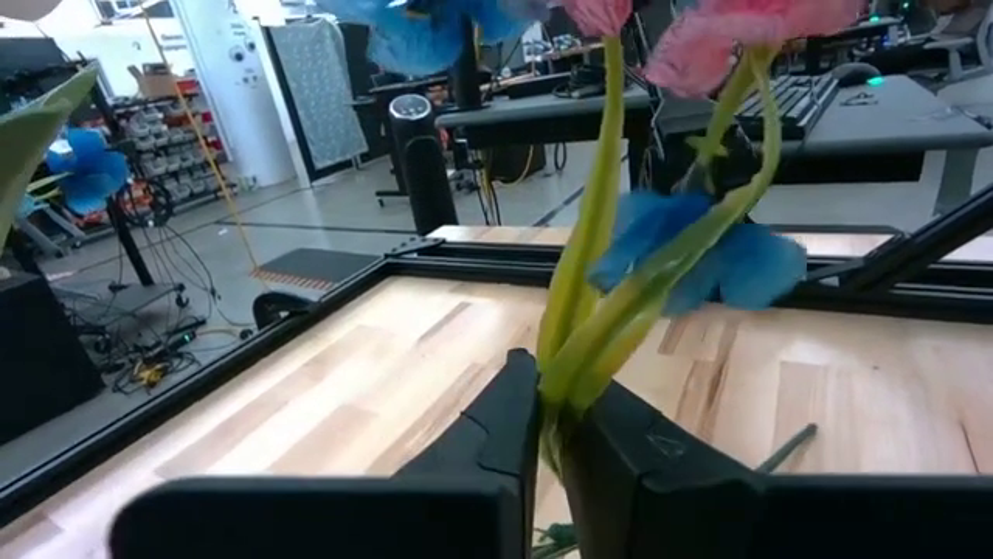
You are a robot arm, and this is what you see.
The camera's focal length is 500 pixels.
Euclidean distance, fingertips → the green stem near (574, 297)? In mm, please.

23 millimeters

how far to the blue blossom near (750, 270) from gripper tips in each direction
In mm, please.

31 millimeters right, 29 millimeters up, 19 millimeters back

